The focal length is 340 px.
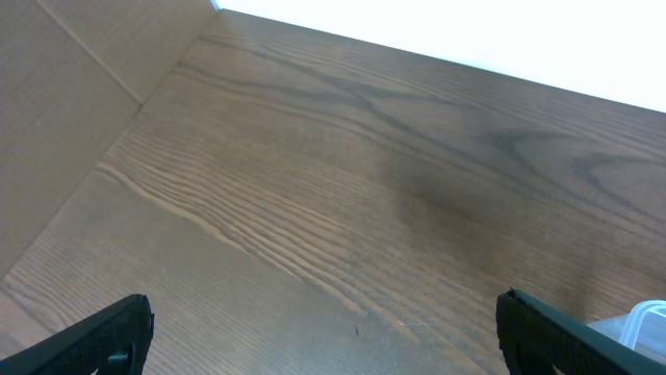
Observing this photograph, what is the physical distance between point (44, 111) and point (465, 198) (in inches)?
20.86

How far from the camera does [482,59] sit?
447mm

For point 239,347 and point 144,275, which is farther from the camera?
point 144,275

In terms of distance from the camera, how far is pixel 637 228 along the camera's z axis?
13.53 inches

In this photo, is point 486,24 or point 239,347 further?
point 486,24

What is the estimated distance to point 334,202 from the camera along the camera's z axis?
16.29 inches

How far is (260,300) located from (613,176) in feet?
1.36

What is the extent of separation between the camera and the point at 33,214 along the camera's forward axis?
456 mm

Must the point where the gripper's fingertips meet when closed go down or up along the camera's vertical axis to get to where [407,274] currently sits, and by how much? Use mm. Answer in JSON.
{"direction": "down", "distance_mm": 59}

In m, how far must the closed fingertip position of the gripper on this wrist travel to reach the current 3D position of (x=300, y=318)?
0.29

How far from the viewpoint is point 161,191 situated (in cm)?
46.5

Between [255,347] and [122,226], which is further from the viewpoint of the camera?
[122,226]

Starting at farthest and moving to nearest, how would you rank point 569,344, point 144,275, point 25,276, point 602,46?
1. point 25,276
2. point 144,275
3. point 602,46
4. point 569,344

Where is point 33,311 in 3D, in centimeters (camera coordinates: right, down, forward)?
(-38.1, 15.6, 42.3)

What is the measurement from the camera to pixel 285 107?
1.599ft

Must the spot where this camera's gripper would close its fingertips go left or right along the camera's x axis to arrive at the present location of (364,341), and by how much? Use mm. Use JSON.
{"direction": "right", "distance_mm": 31}

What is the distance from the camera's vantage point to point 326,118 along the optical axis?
46.7cm

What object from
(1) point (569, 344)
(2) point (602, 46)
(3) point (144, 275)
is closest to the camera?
(1) point (569, 344)

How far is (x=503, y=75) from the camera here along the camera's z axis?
44.8cm

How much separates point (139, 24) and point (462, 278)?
0.55 metres

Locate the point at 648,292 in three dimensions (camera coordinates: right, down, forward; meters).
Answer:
(0.300, 0.099, 0.320)

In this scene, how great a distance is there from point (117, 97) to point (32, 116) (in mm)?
108

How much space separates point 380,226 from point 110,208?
37.3cm

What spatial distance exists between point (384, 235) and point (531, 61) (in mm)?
284

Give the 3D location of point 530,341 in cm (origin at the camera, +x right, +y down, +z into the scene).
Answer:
(4.7, 3.7, 8.0)

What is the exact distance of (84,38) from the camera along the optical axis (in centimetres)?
43.2

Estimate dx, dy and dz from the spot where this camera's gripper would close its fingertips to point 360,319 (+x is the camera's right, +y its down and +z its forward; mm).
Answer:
(27, 104, 259)
